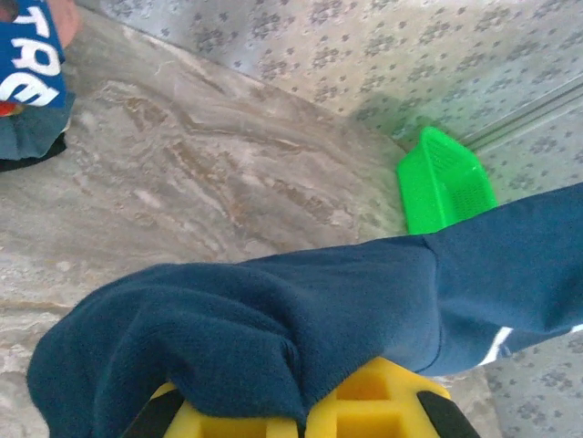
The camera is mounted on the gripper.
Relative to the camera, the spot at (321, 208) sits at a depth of 592 mm.
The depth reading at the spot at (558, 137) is 739 mm.
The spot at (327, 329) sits 88 mm from the camera.
